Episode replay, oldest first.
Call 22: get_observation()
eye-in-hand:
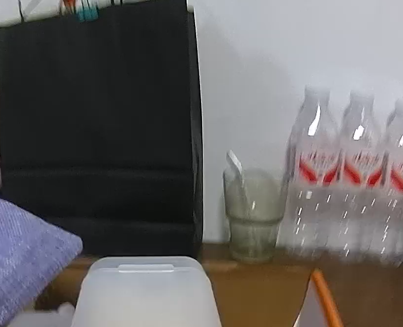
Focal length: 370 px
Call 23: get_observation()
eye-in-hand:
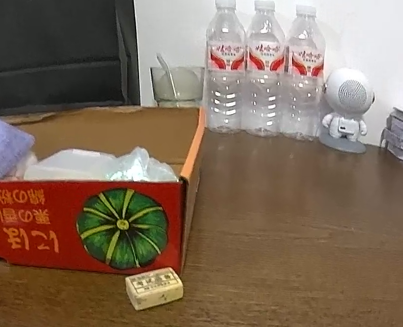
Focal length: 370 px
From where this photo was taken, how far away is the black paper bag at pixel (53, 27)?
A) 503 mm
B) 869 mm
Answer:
A
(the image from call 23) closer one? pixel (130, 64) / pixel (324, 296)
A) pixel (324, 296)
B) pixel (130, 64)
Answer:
A
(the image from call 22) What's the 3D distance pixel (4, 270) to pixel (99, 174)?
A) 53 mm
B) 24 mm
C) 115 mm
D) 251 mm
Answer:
D
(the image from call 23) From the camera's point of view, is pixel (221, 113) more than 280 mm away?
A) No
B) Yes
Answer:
B
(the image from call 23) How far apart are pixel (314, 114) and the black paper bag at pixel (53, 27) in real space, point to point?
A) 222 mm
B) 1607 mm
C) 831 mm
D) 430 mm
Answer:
D
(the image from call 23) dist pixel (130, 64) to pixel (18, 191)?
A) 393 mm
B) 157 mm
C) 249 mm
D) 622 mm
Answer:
A
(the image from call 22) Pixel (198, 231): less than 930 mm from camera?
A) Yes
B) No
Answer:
A
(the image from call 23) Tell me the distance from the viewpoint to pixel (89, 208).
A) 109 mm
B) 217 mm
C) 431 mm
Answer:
B
